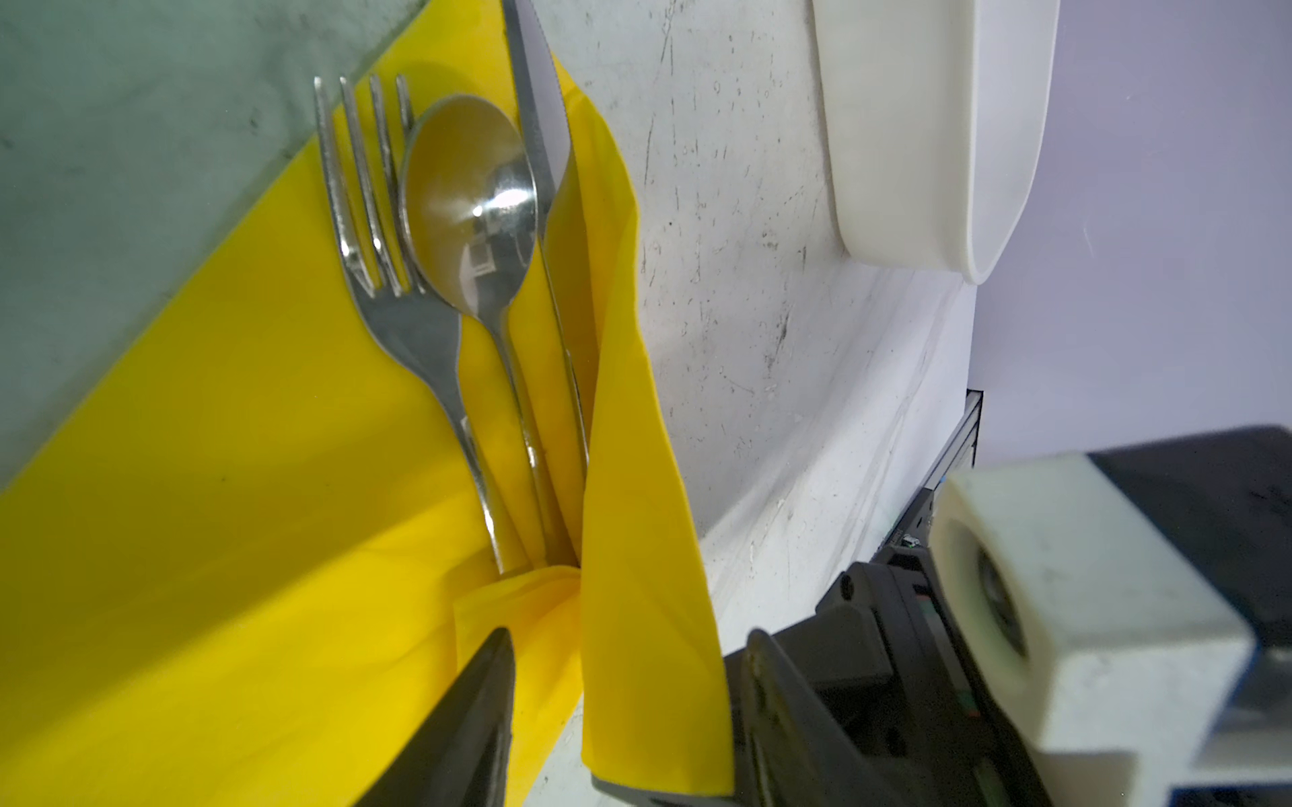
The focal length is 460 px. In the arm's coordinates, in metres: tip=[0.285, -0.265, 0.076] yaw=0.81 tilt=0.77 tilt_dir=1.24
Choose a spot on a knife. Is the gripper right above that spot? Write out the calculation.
Knife: pixel (545, 124)
Where the gripper would land: (504, 555)
Gap right in the image ≈ 0.017 m
Gap up in the image ≈ 0.114 m
Image right, in the arm's axes = (cos(yaw), sin(yaw)) = (cos(0.81), sin(0.81)) = (0.689, 0.724)
Image up, in the arm's axes = (-sin(yaw), cos(yaw)) = (-0.724, 0.689)
Move = gap right × image right + gap up × image up = 0.017 × (0.689, 0.724) + 0.114 × (-0.724, 0.689) = (-0.071, 0.091) m
New position = tip + move = (0.285, -0.265) + (-0.071, 0.091) = (0.214, -0.174) m
Distance to move = √((-0.071)² + 0.091²) = 0.115 m
Lined up (within 0.02 m)? 0.115 ≥ 0.02, so no
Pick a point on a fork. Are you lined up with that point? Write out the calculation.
Fork: pixel (414, 323)
Where the gripper would land: (504, 555)
Gap right in the image ≈ -0.020 m
Gap up in the image ≈ 0.063 m
Image right, in the arm's axes = (cos(yaw), sin(yaw)) = (cos(0.81), sin(0.81)) = (0.689, 0.724)
Image up, in the arm's axes = (-sin(yaw), cos(yaw)) = (-0.724, 0.689)
Move = gap right × image right + gap up × image up = -0.020 × (0.689, 0.724) + 0.063 × (-0.724, 0.689) = (-0.059, 0.029) m
New position = tip + move = (0.285, -0.265) + (-0.059, 0.029) = (0.226, -0.236) m
Distance to move = √((-0.059)² + 0.029²) = 0.066 m
Lined up (within 0.02 m)? 0.066 ≥ 0.02, so no
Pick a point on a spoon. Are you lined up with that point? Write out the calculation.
Spoon: pixel (468, 200)
Where the gripper would land: (504, 555)
Gap right in the image ≈ -0.010 m
Gap up in the image ≈ 0.090 m
Image right, in the arm's axes = (cos(yaw), sin(yaw)) = (cos(0.81), sin(0.81)) = (0.689, 0.724)
Image up, in the arm's axes = (-sin(yaw), cos(yaw)) = (-0.724, 0.689)
Move = gap right × image right + gap up × image up = -0.010 × (0.689, 0.724) + 0.090 × (-0.724, 0.689) = (-0.072, 0.055) m
New position = tip + move = (0.285, -0.265) + (-0.072, 0.055) = (0.213, -0.210) m
Distance to move = √((-0.072)² + 0.055²) = 0.091 m
Lined up (within 0.02 m)? 0.091 ≥ 0.02, so no
